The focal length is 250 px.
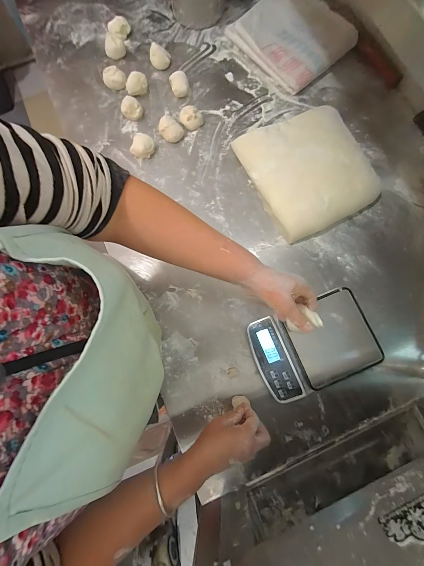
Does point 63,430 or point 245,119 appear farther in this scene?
point 245,119

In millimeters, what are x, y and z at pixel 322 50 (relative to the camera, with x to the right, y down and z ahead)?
(266, -556, 593)

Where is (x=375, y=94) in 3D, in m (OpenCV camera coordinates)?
(0.396, -0.454, 0.591)

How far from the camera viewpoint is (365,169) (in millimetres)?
505

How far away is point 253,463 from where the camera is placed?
45.2 centimetres

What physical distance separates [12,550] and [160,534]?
739 millimetres

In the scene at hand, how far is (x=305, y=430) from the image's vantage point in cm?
45.5

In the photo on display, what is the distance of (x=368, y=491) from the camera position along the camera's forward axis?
23.5 centimetres

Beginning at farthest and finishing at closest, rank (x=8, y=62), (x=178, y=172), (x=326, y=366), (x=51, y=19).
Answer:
(x=8, y=62), (x=51, y=19), (x=178, y=172), (x=326, y=366)

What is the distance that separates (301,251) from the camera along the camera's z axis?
52.5 cm

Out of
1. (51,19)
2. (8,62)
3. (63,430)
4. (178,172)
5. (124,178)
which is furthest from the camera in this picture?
(8,62)

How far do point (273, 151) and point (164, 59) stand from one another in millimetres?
383

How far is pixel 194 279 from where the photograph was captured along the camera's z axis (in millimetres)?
524

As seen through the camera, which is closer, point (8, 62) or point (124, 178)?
point (124, 178)

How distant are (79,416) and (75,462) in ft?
0.10

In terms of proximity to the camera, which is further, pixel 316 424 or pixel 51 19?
pixel 51 19

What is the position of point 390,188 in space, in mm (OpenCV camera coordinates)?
(398, -209, 537)

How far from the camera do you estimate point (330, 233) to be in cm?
53.0

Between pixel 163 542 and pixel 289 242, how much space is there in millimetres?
836

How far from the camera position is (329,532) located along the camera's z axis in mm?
214

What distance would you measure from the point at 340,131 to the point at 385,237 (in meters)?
0.24

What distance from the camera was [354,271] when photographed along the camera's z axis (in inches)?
20.11

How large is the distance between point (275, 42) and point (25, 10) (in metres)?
0.66
